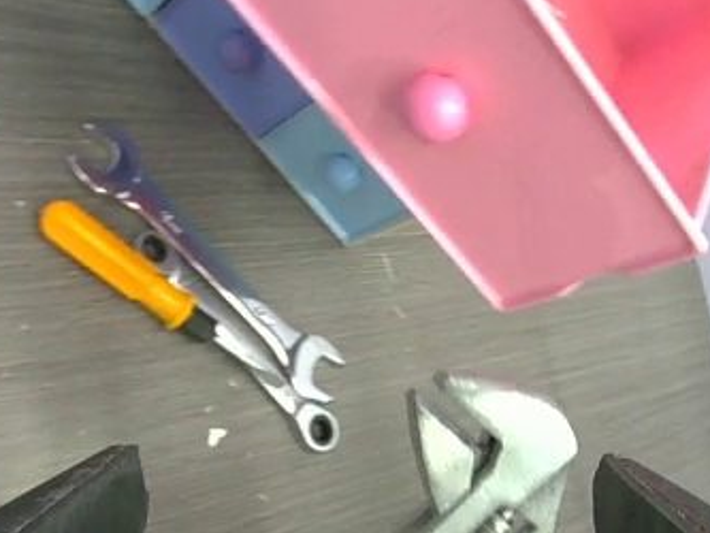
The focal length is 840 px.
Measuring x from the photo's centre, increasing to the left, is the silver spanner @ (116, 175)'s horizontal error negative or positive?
Positive.

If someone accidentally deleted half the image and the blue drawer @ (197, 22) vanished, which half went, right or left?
Left.

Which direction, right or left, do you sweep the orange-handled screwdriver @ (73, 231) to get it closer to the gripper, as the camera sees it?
Right.

